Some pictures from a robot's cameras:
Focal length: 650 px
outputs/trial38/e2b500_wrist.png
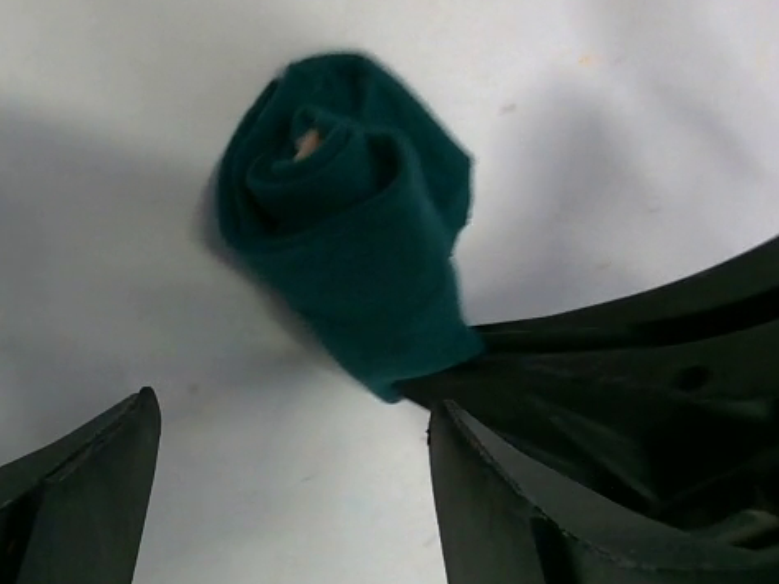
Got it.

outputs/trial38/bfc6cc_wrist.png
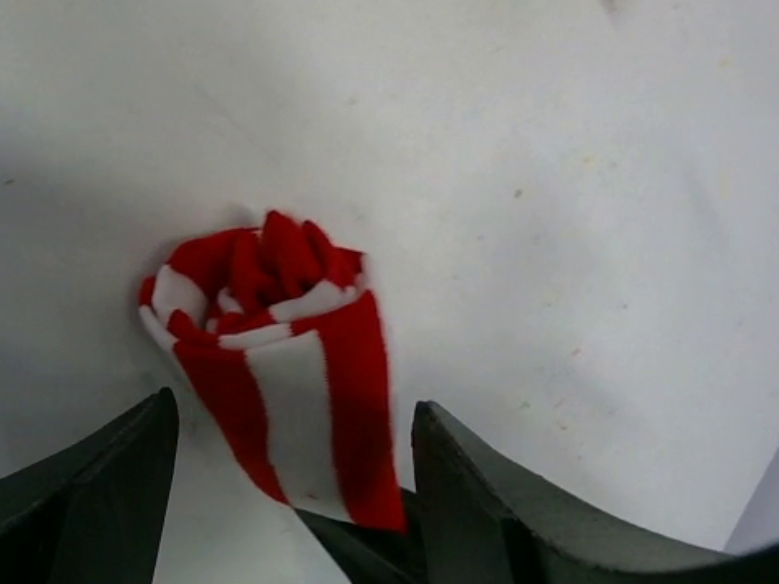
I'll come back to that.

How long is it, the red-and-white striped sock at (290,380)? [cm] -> 7.8 centimeters.
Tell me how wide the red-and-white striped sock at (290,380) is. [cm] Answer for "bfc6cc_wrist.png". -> 4.4 centimeters.
